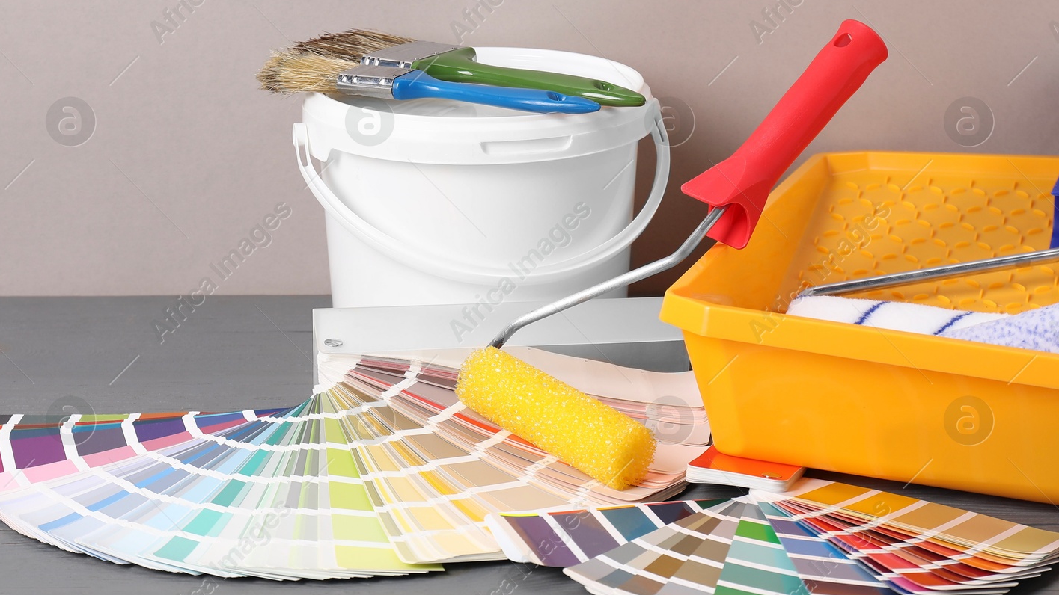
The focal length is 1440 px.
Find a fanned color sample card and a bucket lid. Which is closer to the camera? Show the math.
Fanned color sample card: pixel (295, 477), depth ≈ 78.1 cm
Bucket lid: pixel (481, 120), depth ≈ 88.4 cm
Comparison: 78.1 < 88.4
Closer to the camera: fanned color sample card
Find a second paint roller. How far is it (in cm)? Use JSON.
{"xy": [723, 221], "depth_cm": 81.3}
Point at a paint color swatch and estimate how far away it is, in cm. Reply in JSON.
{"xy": [817, 560], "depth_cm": 71.0}
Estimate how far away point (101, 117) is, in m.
1.091
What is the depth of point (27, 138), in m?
1.094
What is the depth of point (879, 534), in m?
0.735
